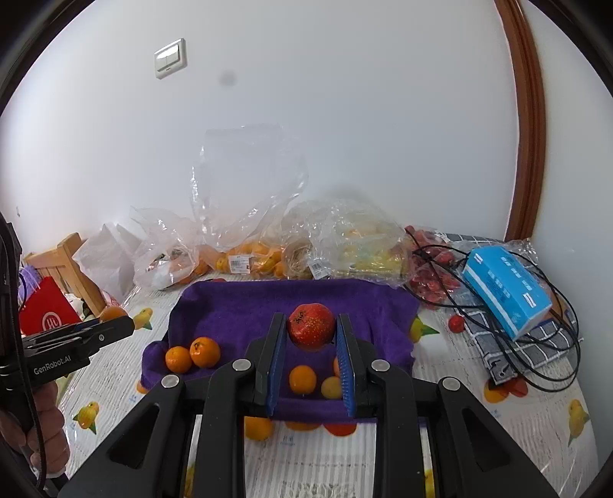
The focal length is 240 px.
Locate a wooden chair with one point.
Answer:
(69,261)

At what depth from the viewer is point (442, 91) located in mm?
326

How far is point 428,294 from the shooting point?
1.107 ft

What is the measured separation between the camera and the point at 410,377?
72mm

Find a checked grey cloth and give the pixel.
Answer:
(536,349)

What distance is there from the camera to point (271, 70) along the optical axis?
0.347 metres

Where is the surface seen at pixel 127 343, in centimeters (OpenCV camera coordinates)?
(-34.5, 15.6, 32.4)

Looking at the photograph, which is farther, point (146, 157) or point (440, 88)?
point (146, 157)

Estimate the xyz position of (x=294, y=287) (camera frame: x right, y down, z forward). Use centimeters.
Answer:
(-2.8, 4.4, 38.2)

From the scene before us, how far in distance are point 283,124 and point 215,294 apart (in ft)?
1.156

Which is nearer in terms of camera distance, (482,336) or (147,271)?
(482,336)

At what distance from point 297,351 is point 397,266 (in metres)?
0.186

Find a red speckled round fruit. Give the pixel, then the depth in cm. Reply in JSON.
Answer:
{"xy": [311, 331], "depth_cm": 10.6}

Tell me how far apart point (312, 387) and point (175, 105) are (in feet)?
1.994

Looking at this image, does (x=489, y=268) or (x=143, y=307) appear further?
(x=143, y=307)

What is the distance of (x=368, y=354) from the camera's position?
0.293ft

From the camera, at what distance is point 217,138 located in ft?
0.976

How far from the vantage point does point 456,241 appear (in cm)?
44.0

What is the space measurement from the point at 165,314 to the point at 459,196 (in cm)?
66.9

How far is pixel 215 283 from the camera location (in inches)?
15.69
